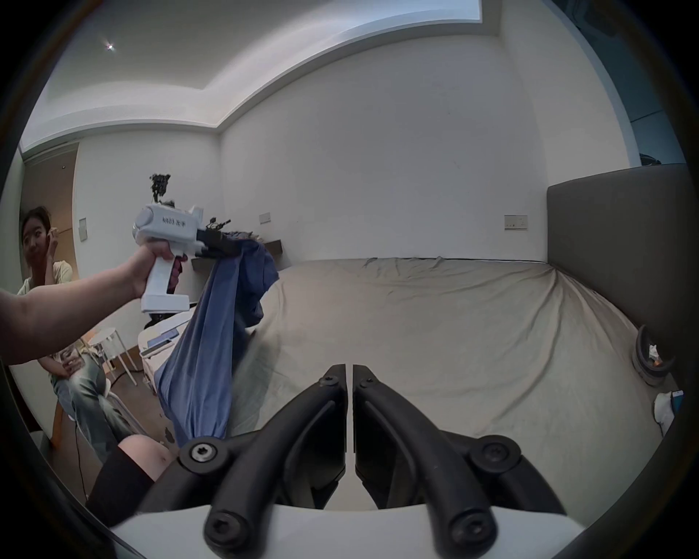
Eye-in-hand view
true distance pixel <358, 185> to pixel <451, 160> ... 716 mm
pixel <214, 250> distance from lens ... 346 mm
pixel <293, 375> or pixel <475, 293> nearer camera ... Pixel <293, 375>
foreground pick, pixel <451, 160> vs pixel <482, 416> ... Pixel <482, 416>
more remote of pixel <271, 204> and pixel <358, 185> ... Pixel <271, 204>
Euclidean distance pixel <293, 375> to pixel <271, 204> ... 1874 mm
